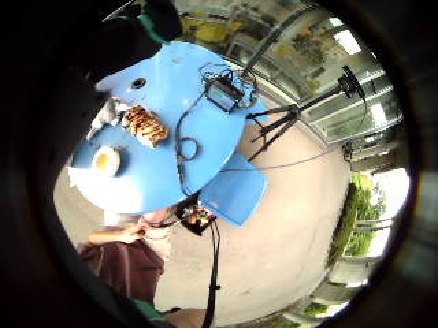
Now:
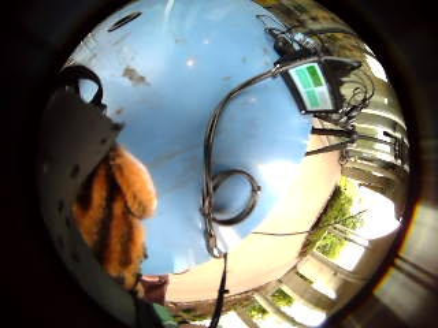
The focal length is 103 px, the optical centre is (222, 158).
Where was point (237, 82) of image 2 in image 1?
[186, 111]
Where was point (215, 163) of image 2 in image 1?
[180, 136]
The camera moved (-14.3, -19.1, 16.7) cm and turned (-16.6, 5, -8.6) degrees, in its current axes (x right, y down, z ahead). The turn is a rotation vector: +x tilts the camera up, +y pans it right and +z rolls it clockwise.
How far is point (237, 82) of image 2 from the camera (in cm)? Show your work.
Match in image 1: (186, 111)
Lens distortion: too large to triangulate
Depth by eye ~ 10.3 cm
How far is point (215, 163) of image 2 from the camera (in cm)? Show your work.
Match in image 1: (180, 136)
Lens distortion: small
Corrected for the turn = (180, 136) rotated by (16.6, -5, 8.6) degrees = (170, 92)
Shift in y = 92 - 163 = -71 px
Pixels from centre = 92 - 158 = -66 px
Depth = (focal length * move down - pixels from centre * move ahead) / shift = (103 * (-19.1) - (-66) * 16.7) / (-71) = (-1967.3 - (-1102.2)) / (-71) = -865.1 / (-71) = 12.2 cm
